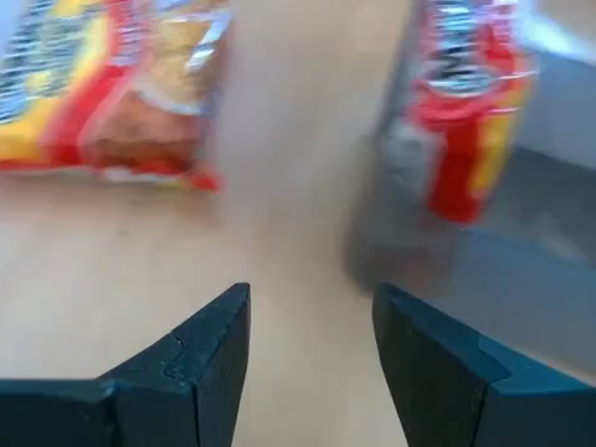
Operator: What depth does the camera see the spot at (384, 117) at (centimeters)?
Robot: I'd say 24.6 cm.
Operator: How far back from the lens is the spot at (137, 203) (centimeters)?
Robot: Maybe 18.9 cm.
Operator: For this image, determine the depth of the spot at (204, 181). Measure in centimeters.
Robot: The camera is 18.4 cm from the spot at (204, 181).
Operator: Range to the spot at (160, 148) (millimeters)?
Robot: It's 173 mm away.
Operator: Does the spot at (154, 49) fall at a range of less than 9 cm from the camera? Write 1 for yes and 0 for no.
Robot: 0
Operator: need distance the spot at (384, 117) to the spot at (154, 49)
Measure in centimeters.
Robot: Best guess: 13.5 cm.
